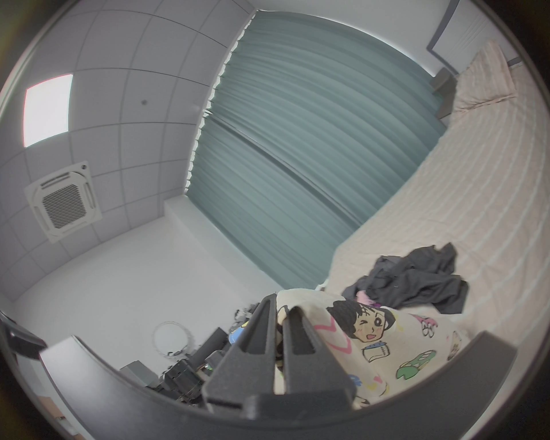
Give me the range from the camera to pixel 193,319. Use feet. Tell me briefly.
Approximately 5.5 feet.
How much extra depth does pixel 217,108 have over pixel 387,120 (feet)? Tell me briefly.
Estimated 2.3 feet.
What is the distance between the camera and pixel 215,307 (feet)? Tell me briefly.
Roughly 6.4 feet.
Tell me the distance from the viewpoint to pixel 260,129. Use feet. Tell me briefly.
5.1 feet from the camera.
Distance of pixel 183,330 from the lens (feet)? Tell me briefly.
I'd estimate 5.0 feet.
distance camera pixel 344,204
Use feet. Tell me briefly.
The depth is 4.8 feet.
Q: distance between pixel 344,204 and pixel 193,319 (feet)? Tell me briefly.
That's roughly 8.0 feet.
